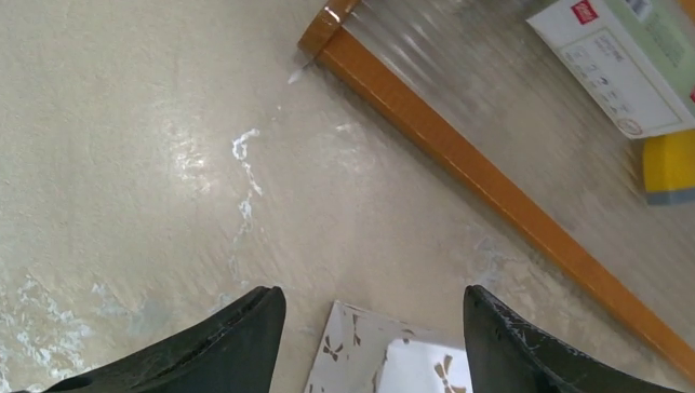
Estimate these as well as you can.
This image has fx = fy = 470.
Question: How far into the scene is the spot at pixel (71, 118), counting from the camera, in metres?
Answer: 0.230 m

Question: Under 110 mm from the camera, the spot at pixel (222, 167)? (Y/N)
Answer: N

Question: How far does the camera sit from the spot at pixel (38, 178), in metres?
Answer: 0.226 m

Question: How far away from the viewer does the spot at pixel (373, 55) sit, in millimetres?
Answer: 248 mm

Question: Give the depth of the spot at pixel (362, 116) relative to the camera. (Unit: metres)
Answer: 0.271 m

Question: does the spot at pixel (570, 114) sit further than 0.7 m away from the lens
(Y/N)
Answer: N

